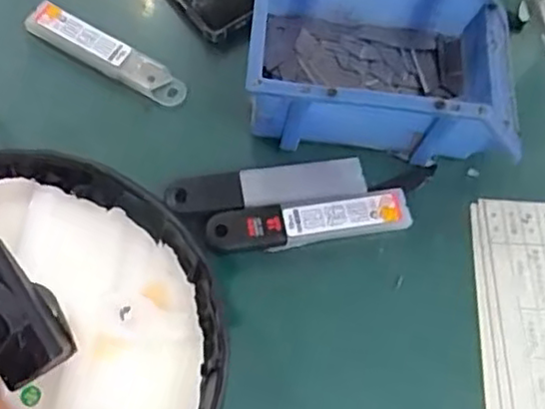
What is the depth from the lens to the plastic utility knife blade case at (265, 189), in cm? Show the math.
Opposite edges: (165, 200), (364, 175)
Actual span across the line of sight ≈ 12.8 cm
Apparent span = √((364 - 165)² + (200 - 175)²) = 201 px
Focal length ≈ 670 px
Distance = focal length × actual span / apparent span = 670 × 12.8 / 201 = 42.7 cm
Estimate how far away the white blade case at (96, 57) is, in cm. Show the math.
Opposite edges: (30, 13), (186, 98)
Actual span across the line of sight ≈ 12.6 cm
Apparent span = √((186 - 30)² + (98 - 13)²) = 178 px
Distance = focal length × actual span / apparent span = 670 × 12.6 / 178 = 47.4 cm
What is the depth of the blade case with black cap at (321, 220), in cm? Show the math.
Opposite edges: (206, 236), (409, 210)
Actual span across the line of sight ≈ 12.8 cm
Apparent span = √((409 - 206)² + (236 - 210)²) = 205 px
Distance = focal length × actual span / apparent span = 670 × 12.8 / 205 = 41.8 cm
